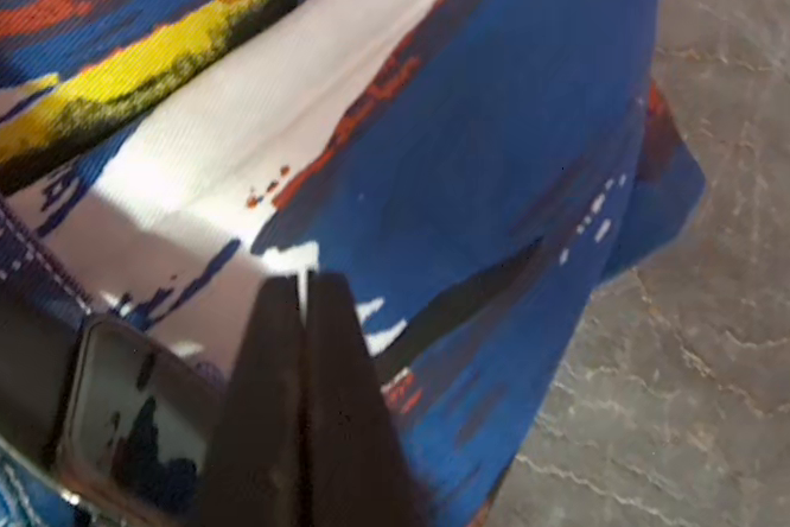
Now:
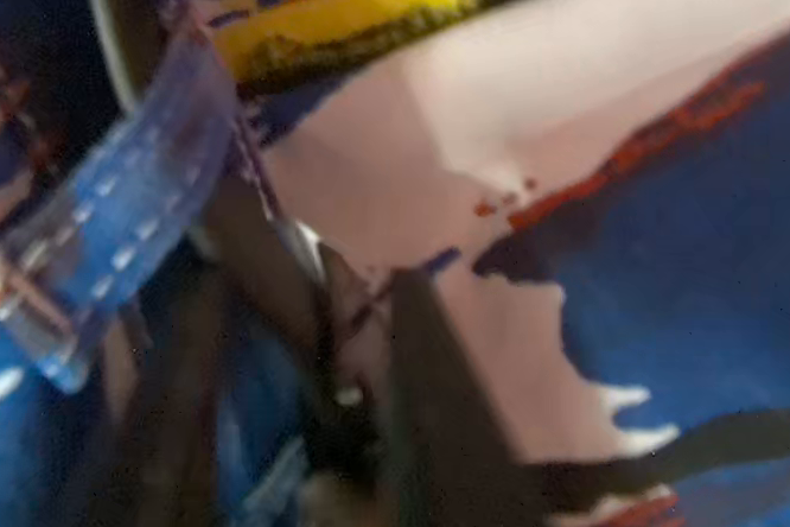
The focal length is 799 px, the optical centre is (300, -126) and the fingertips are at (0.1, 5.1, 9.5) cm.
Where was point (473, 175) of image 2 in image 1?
[242, 175]
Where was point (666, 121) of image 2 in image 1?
[364, 97]
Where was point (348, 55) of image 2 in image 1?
[135, 104]
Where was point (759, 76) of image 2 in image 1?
[415, 51]
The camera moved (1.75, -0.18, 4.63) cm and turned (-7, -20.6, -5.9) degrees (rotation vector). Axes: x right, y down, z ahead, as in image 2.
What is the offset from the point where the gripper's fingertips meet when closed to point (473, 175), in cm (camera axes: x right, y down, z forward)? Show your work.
Same point in image 1: (242, 175)
Lens distortion: small
With the camera's turn undone = (242, 175) rotated by (7, 20.6, 5.9) degrees = (506, 82)
Parallax in y = 82 − 175 = -93 px
Pixels from centre = 82 − (-126) = 208 px
Depth = (focal length × move down − pixels from centre × move ahead) ÷ parallax = (799 × (-0.18) − 208 × 4.63) ÷ (-93) = (-143.82 − 963.04) ÷ (-93) = -1106.86 ÷ (-93) = 11.9 cm
Right of the camera ≈ 2.6 cm
Down from the camera ≈ 4.2 cm
From the fingertips = (right, down, depth) − fingertips = (2.6, 4.2, 11.9) − (0.1, 5.1, 9.5) = (2.5, -0.9, 2.4) cm
Would the fingertips close on that exact spot? no
